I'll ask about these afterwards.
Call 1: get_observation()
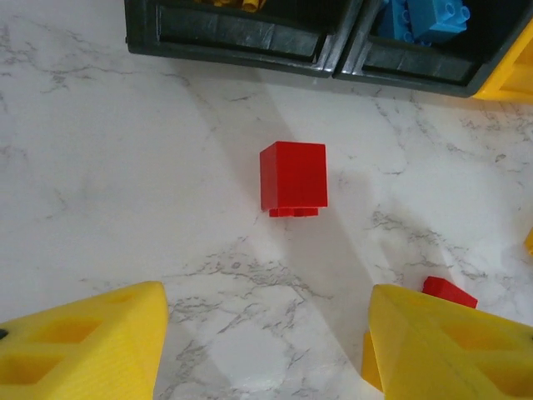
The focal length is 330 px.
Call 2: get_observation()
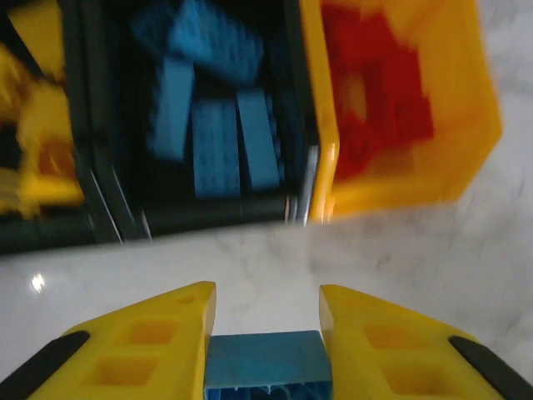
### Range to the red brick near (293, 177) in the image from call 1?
18.8cm

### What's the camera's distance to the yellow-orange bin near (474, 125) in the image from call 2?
21.6cm

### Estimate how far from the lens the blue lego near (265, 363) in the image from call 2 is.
8.0cm

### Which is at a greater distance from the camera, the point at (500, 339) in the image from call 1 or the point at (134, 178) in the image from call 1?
the point at (134, 178) in the image from call 1

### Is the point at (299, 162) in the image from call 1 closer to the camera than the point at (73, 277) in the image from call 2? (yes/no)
yes

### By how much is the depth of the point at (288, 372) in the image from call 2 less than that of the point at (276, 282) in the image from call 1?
13.5cm

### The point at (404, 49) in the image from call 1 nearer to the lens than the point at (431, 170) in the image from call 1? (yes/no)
yes

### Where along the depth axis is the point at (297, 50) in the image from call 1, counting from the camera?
19.0cm

